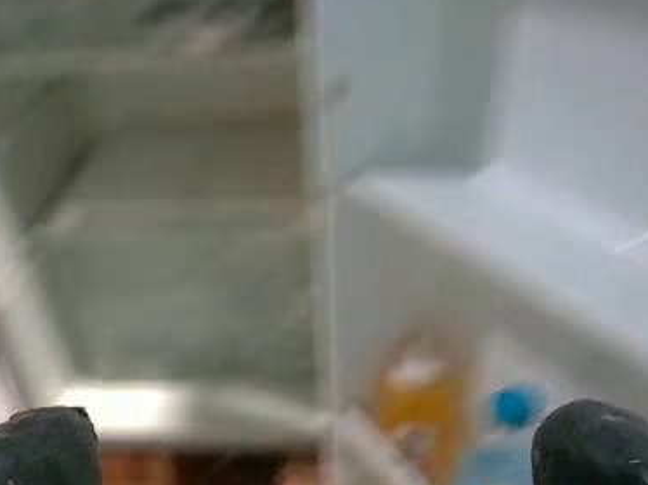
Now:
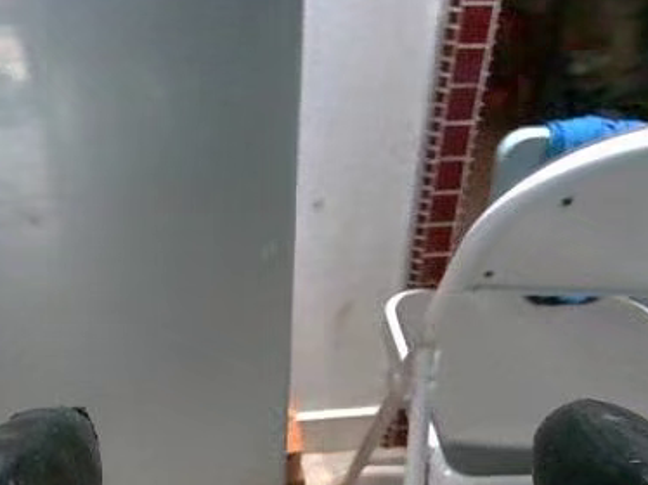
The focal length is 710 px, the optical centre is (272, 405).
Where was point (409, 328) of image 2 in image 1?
hidden
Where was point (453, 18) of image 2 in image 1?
out of view
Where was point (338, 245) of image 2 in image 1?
hidden
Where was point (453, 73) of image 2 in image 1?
out of view
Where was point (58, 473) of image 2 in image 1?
on the gripper
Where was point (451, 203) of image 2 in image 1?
out of view
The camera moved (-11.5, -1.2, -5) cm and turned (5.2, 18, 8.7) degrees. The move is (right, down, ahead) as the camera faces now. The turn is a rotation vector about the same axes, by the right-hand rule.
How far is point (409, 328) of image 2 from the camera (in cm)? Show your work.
Match in image 1: hidden, so can't triangulate
Depth by eye: about 86.5 cm
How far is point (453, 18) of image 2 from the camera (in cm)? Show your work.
Match in image 1: out of view, so can't triangulate
Depth by eye: about 90.5 cm
